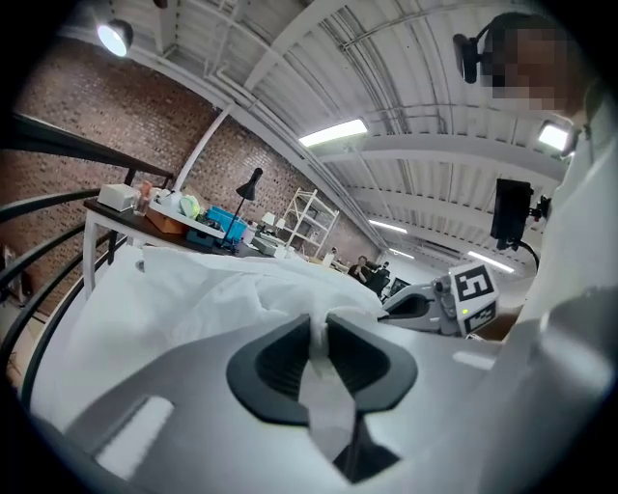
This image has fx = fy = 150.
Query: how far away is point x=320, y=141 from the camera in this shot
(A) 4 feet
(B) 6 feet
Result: B
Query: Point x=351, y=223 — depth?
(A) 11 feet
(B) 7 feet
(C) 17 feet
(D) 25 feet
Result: C
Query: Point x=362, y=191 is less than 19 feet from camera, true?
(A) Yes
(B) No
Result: A
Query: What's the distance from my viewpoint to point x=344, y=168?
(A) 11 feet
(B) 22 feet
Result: A
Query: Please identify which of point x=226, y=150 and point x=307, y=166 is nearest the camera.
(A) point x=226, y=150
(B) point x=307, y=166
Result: A
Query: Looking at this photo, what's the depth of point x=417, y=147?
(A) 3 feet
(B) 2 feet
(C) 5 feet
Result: C
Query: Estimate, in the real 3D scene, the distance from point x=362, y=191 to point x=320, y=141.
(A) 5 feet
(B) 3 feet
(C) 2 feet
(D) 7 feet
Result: D
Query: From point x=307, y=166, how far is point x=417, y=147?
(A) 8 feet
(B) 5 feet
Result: A
